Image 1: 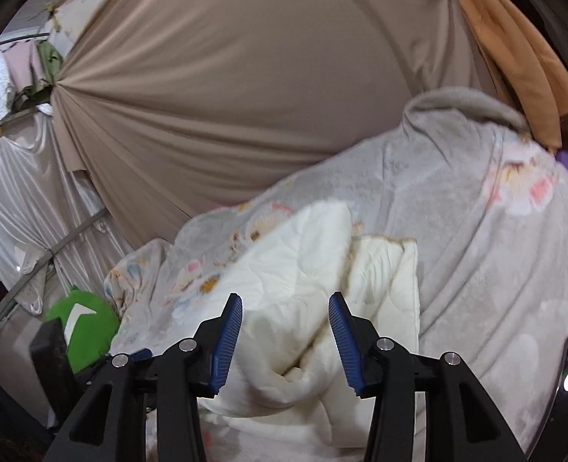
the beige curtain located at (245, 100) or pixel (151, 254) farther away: pixel (151, 254)
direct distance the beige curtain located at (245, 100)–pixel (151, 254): 79.3cm
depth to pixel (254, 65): 55.0cm
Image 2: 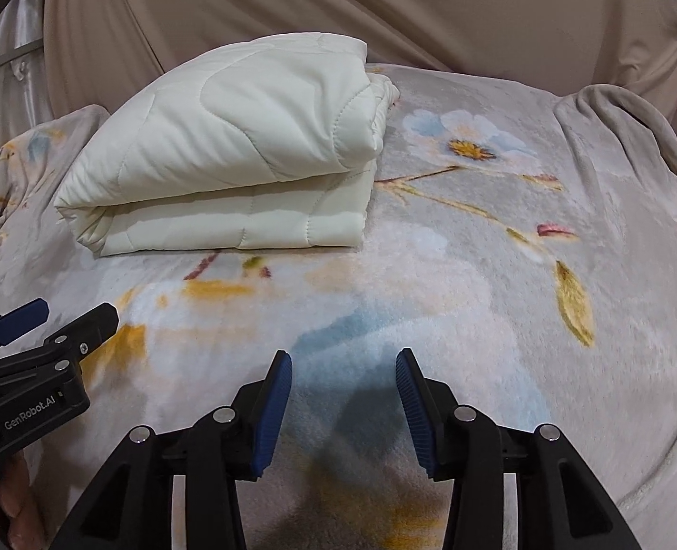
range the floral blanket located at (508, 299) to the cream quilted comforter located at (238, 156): 16.2cm
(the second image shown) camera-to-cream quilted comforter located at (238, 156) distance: 13.0cm
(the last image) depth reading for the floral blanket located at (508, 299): 14.6cm
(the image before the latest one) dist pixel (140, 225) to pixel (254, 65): 89.0cm
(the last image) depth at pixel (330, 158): 13.0cm
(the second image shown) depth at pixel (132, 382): 11.9cm
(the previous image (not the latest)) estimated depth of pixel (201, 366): 6.6cm
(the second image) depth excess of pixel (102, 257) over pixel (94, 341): 8.8cm
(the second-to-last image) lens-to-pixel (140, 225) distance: 101.0cm
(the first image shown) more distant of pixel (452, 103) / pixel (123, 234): pixel (123, 234)
